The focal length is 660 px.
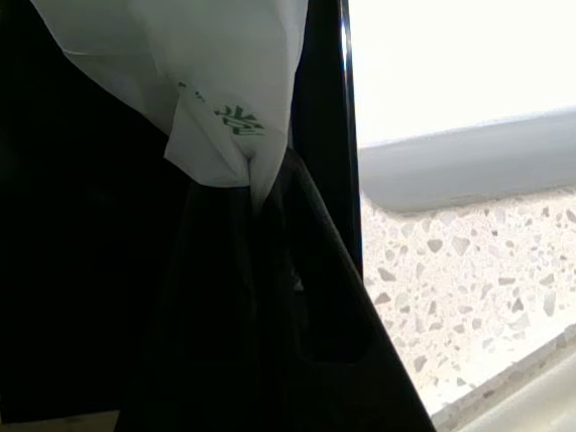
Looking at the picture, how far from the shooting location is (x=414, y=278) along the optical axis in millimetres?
197

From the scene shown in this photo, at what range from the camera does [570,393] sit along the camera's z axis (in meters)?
0.19

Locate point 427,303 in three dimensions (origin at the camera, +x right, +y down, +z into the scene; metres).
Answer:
(0.039, 0.025, 0.199)

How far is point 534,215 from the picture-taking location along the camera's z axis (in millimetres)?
202

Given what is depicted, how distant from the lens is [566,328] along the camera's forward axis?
0.683 ft

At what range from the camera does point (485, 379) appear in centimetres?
20.4

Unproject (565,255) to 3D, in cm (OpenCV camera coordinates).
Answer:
(8.0, 1.1, 20.5)

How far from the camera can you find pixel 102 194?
0.17m

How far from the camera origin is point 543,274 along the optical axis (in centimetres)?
20.4

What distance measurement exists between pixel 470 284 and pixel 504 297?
0.037 feet

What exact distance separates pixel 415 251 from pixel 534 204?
38mm

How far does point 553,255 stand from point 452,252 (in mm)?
31

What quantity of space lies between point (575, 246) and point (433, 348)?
0.169ft

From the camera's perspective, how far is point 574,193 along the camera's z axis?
20.3 centimetres

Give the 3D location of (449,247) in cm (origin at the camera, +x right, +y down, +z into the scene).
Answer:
(4.6, 0.9, 19.8)

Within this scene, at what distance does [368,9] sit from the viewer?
320 millimetres

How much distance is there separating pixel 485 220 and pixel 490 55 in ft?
0.53
